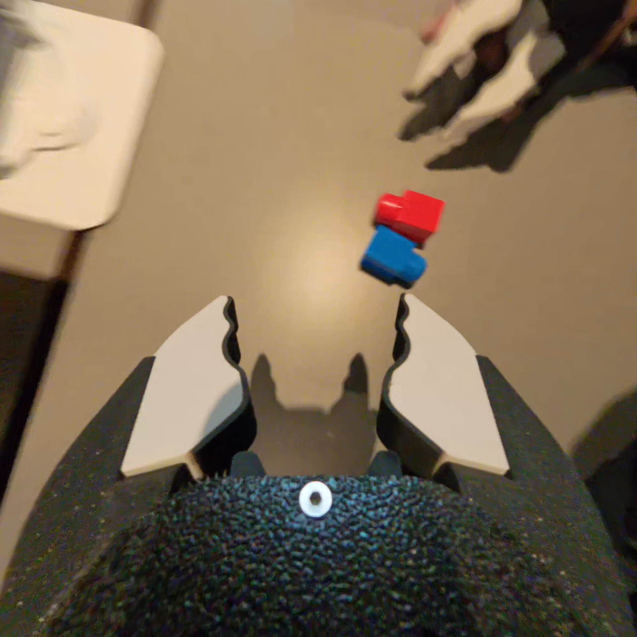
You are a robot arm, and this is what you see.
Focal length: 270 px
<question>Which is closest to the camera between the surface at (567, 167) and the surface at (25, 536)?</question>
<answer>the surface at (25, 536)</answer>
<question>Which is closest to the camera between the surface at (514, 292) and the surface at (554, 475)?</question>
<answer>the surface at (554, 475)</answer>
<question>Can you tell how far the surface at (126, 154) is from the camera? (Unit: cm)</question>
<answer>27.3 cm</answer>
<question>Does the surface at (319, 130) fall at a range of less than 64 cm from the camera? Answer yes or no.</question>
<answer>yes</answer>
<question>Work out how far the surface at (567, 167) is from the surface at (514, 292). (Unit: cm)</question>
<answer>15.0 cm</answer>
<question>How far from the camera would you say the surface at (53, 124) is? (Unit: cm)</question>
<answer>26.5 cm</answer>
